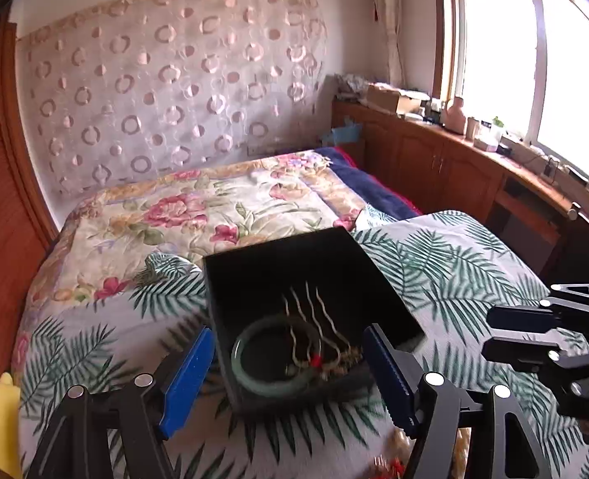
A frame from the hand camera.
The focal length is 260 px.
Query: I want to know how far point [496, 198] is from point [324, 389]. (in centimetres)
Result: Somewhere around 131.7 centimetres.
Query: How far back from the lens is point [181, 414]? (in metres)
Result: It's about 0.064 metres away.
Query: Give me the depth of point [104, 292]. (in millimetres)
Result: Close to 560 millimetres.
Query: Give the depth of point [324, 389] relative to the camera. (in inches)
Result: The camera is 5.0 inches from point [324, 389].
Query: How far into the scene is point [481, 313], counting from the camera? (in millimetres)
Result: 216 millimetres, roughly.
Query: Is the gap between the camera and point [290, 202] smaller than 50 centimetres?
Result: Nope
